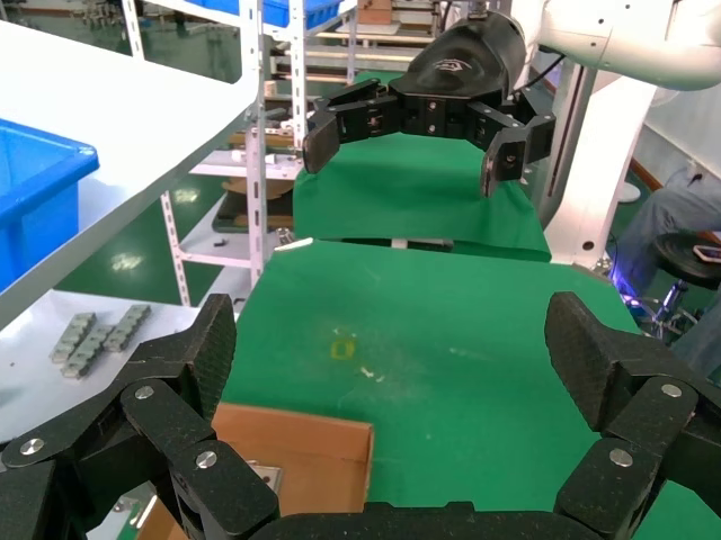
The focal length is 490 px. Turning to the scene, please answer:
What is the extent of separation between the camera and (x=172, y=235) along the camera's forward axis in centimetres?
173.2

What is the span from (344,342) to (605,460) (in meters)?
0.614

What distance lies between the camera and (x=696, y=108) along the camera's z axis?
3.034 m

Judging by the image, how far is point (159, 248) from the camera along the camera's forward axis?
2337 mm

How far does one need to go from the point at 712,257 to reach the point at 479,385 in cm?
160.3

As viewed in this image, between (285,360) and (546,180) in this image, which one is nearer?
(285,360)

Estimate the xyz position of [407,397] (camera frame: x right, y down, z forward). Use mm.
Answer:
(58, 159, 609)

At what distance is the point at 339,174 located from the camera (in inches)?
54.55

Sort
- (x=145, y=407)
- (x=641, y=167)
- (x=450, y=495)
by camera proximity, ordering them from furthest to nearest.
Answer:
(x=641, y=167)
(x=450, y=495)
(x=145, y=407)

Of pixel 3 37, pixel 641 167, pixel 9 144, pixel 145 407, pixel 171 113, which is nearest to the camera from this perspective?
pixel 145 407

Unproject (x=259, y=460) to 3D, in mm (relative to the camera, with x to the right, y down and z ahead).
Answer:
(-109, 205, 521)

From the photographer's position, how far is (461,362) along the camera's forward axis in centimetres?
66.5

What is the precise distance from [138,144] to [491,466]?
50.8cm

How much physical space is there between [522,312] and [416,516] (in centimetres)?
73.9

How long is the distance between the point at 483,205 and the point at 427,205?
0.517 feet

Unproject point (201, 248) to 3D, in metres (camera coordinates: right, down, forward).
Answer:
(-0.579, -0.079, 1.771)

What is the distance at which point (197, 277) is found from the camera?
7.130ft

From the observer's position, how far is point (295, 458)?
0.524m

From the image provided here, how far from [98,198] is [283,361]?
32.8cm

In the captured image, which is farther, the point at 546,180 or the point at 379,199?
the point at 546,180

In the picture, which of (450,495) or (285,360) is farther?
(285,360)

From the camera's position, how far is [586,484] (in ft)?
0.251

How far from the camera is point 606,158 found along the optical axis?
68.84 inches
